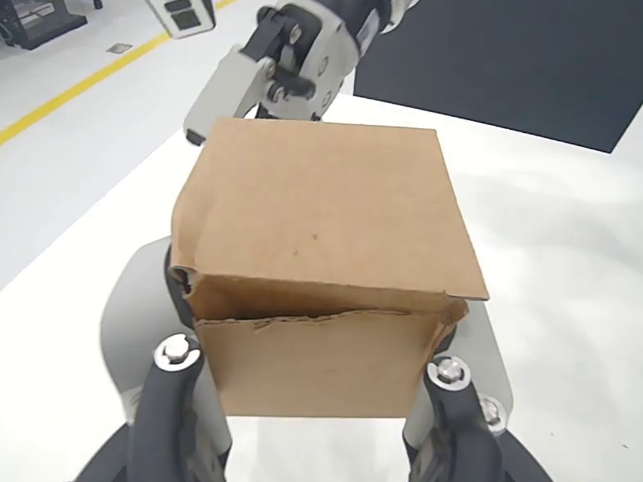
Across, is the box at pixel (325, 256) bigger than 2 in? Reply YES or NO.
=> YES
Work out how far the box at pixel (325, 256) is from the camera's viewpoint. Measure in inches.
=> Approximately 4.0 in
